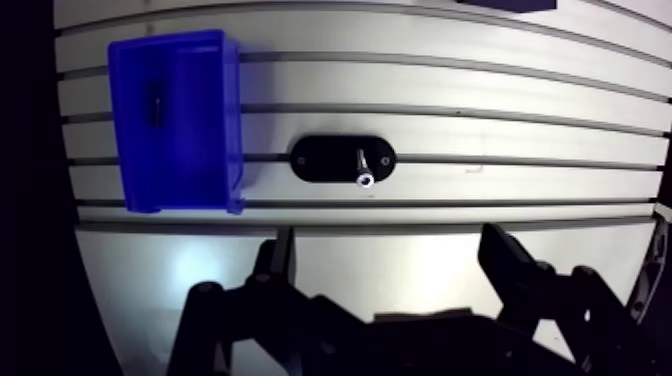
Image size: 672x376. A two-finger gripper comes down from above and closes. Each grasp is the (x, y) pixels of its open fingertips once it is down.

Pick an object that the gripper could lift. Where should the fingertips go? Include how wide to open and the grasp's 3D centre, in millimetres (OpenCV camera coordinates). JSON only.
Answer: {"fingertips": [[206, 99], [255, 73]], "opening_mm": 48, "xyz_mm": [-77, -89, 309]}

